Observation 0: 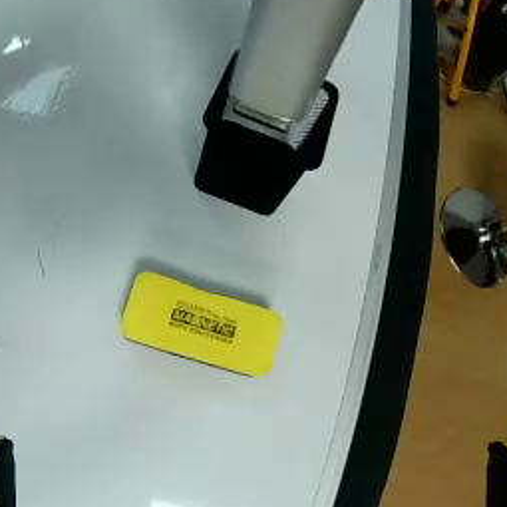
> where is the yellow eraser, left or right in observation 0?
left
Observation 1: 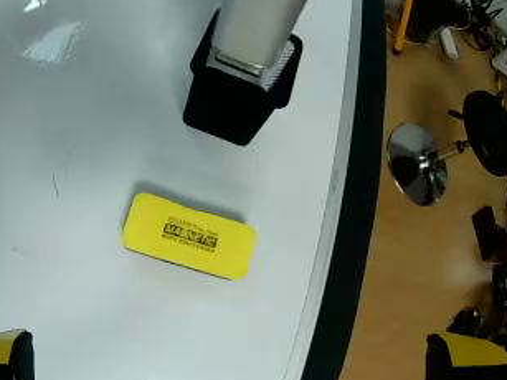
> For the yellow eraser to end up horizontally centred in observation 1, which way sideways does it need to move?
right
